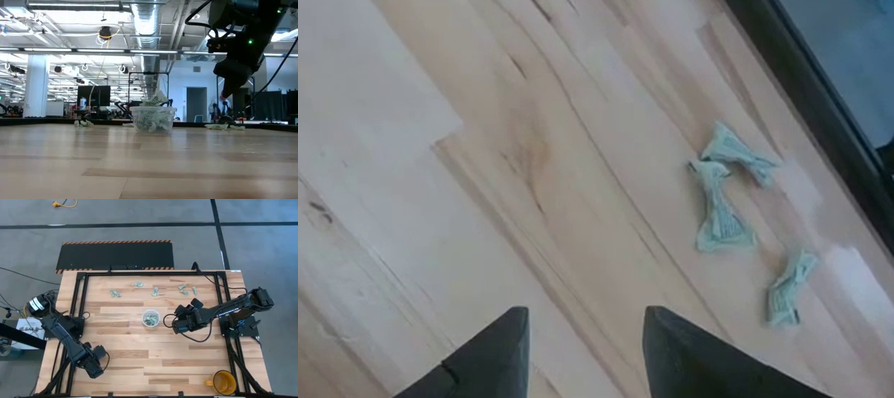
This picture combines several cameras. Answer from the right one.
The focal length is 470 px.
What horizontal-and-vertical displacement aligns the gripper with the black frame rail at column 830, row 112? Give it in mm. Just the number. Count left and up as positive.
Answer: [-189, 28]
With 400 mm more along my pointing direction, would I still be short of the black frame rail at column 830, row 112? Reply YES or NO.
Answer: NO.
